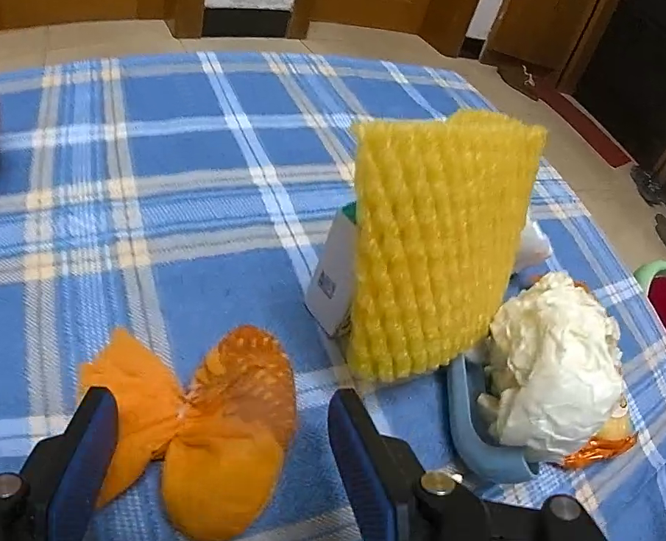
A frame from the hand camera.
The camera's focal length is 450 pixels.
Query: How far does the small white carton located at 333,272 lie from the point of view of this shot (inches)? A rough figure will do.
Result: Looks like 6 in.
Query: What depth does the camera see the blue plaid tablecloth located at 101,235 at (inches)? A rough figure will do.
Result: It's roughly 6 in from the lens.
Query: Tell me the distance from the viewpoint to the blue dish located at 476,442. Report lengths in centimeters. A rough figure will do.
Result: The camera is 14 cm from the blue dish located at 476,442.
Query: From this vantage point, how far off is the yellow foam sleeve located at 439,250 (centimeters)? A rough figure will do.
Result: Roughly 12 cm from the viewpoint.
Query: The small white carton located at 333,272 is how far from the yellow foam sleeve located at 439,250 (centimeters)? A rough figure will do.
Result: That's roughly 4 cm.
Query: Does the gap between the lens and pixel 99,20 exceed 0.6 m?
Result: Yes
